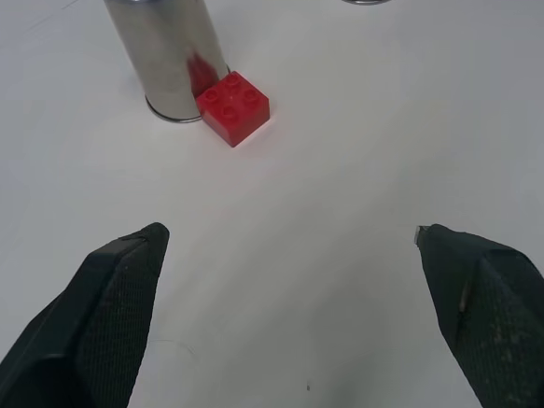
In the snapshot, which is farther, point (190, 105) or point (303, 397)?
point (190, 105)

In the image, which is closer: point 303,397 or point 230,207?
point 303,397

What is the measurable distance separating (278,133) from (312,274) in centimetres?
9.0

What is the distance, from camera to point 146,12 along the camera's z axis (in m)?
0.178

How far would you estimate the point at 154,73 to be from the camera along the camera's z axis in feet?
0.686

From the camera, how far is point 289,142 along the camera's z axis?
0.223 metres

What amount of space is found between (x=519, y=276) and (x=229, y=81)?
0.637ft

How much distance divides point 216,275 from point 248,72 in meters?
0.139

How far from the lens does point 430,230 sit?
9.6 centimetres

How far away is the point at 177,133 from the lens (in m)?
0.235

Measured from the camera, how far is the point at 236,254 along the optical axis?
197 mm

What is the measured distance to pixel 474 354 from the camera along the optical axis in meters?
0.074

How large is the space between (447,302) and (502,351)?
1.9 centimetres

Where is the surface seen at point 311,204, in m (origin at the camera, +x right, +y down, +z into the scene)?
(0.021, 0.000, 0.204)

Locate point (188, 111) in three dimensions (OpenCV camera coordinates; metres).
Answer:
(-0.053, -0.059, 0.232)

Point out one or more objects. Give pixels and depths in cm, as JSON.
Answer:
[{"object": "block", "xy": [232, 107], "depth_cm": 21.6}]

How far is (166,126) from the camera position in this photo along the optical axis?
0.780 ft

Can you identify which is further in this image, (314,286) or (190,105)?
(190,105)
